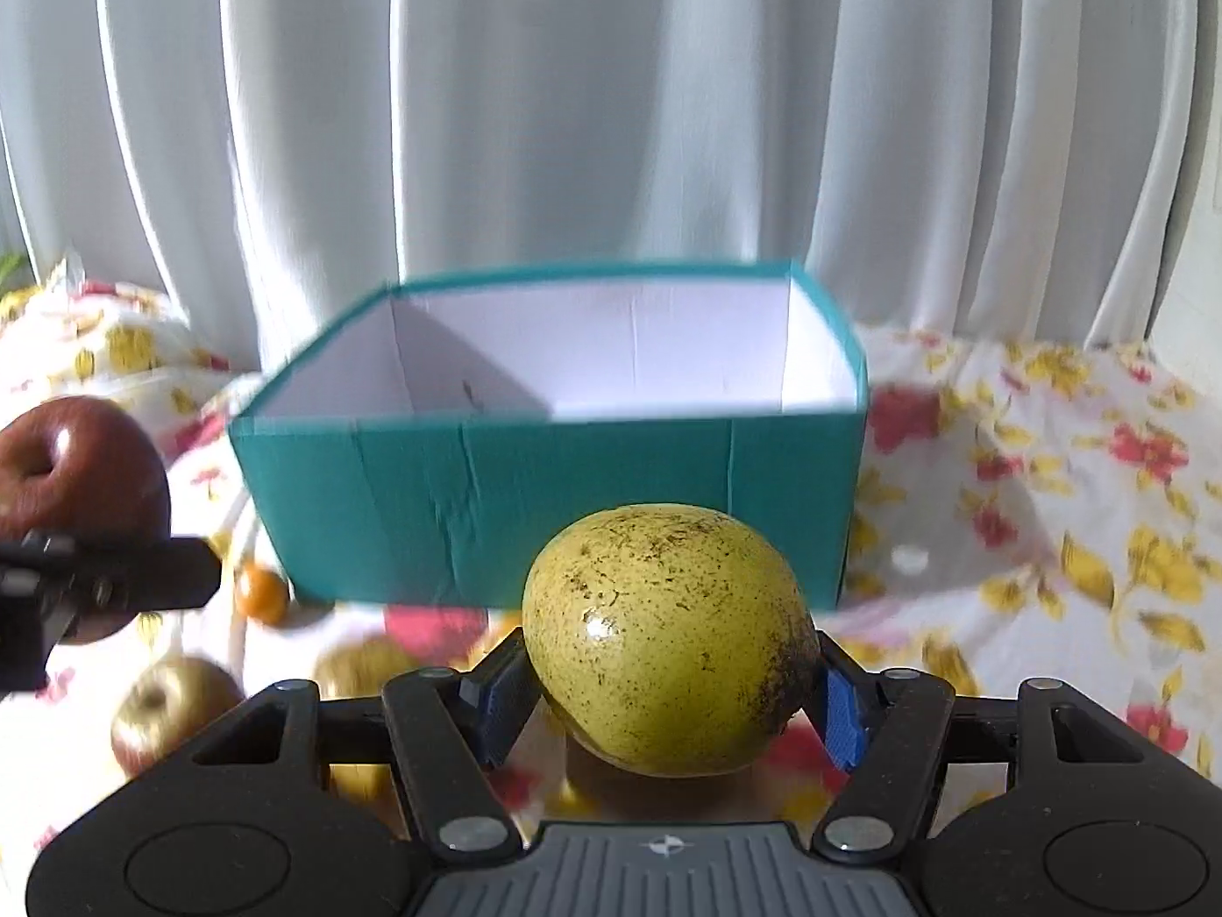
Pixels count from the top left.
Confirm or deny: the speckled yellow-green fruit is wider than 20 mm. Reply YES or NO.
YES
dist the flowered cloth at [1096, 527] to the teal box at [553, 474], in millimetres?
Around 315 mm.
In this picture, how far from the camera is the teal box, in millimetres?
It's about 248 mm away.
Now determine: the speckled yellow-green fruit or the flowered cloth, which is farther from the camera?
The flowered cloth is further.
